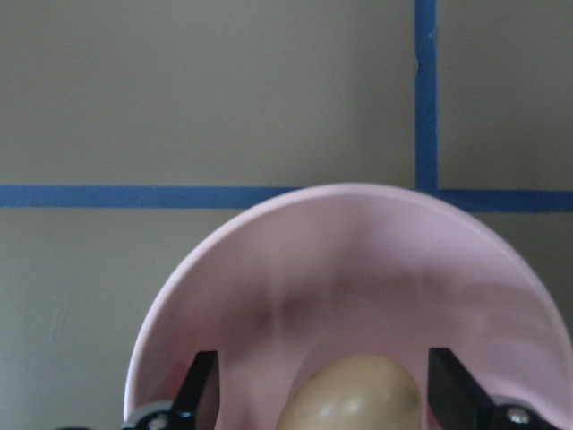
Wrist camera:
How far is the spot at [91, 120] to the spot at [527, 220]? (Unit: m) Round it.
Just about 0.19 m.
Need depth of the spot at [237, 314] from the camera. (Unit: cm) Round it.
It's roughly 17 cm from the lens.
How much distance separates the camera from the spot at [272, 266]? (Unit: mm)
That's 163 mm.
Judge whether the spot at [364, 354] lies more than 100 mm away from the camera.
yes
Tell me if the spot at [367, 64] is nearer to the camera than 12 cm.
no
